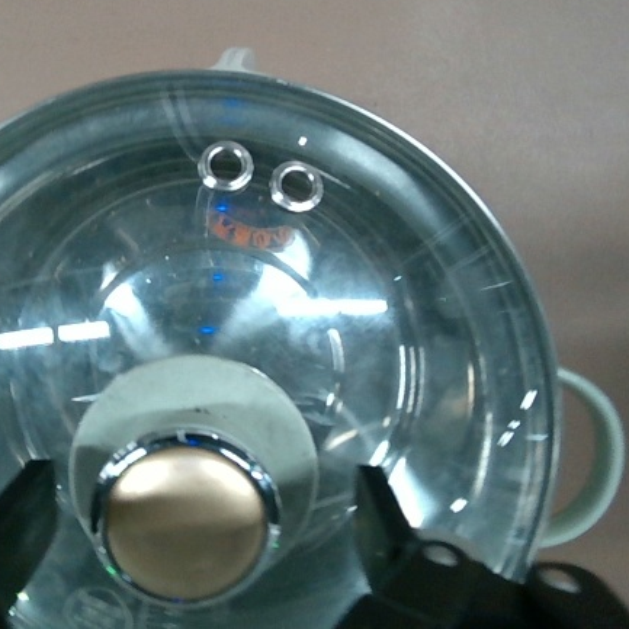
Which direction and how far sideways to align the fingertips with the tan knob at (186, 528)? Answer in a sentence.
The left/right gap between the gripper fingers and the tan knob at (186, 528) measures 0.2 cm to the left.

